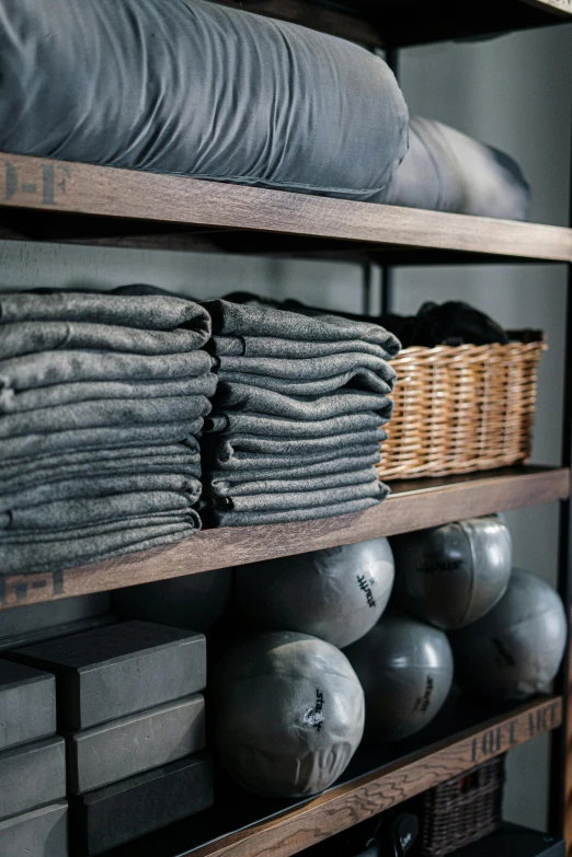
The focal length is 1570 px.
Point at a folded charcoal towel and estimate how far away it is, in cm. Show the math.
Position in the image: (295, 325)
Opposite edges: (203, 305), (398, 340)
Size in the image = √((398 − 203)² + (340 − 305)²) = 198 px
Physical size ≈ 24.5 cm
Depth = focal length × physical size ÷ size in the image = 1570 × 24.5 ÷ 198 = 194.3 cm
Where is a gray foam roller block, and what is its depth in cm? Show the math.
Position in the image: (119, 670)
Opposite edges: (12, 657), (205, 659)
Size in the image = √((205 − 12)² + (659 − 657)²) = 193 px
Physical size ≈ 24.0 cm
Depth = focal length × physical size ÷ size in the image = 1570 × 24.0 ÷ 193 = 195.2 cm
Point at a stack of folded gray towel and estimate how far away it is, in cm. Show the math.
Position in the image: (294, 414)
Opposite edges: (272, 521), (316, 311)
Size in the image = √((316 − 272)² + (521 − 311)²) = 215 px
Physical size ≈ 26.7 cm
Depth = focal length × physical size ÷ size in the image = 1570 × 26.7 ÷ 215 = 195.0 cm
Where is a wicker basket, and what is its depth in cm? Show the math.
Position in the image: (462, 407)
Opposite edges: (377, 466), (546, 346)
Size in the image = √((546 − 377)² + (466 − 346)²) = 207 px
Physical size ≈ 31.4 cm
Depth = focal length × physical size ÷ size in the image = 1570 × 31.4 ÷ 207 = 238.2 cm
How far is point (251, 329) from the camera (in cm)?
188.9
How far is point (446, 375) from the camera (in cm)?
231.9
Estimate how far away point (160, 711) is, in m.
1.957
